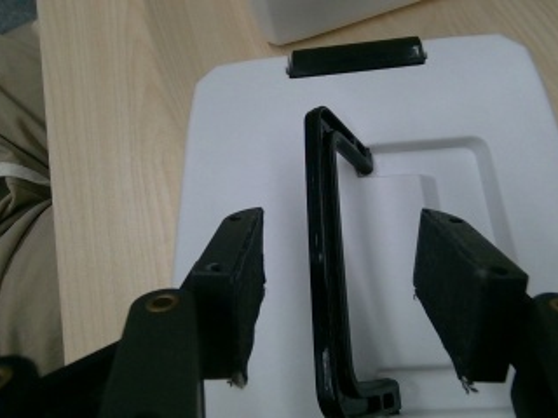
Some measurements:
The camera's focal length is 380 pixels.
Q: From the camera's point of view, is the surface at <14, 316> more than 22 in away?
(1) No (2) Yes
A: 1
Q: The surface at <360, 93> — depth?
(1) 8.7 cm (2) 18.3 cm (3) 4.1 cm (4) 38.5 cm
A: 2
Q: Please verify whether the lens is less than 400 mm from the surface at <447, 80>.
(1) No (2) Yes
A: 2
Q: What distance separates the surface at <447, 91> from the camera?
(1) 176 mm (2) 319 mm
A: 1
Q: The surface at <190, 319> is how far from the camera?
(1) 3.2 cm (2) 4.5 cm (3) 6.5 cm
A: 3
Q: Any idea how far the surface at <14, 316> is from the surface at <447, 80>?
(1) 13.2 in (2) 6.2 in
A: 1
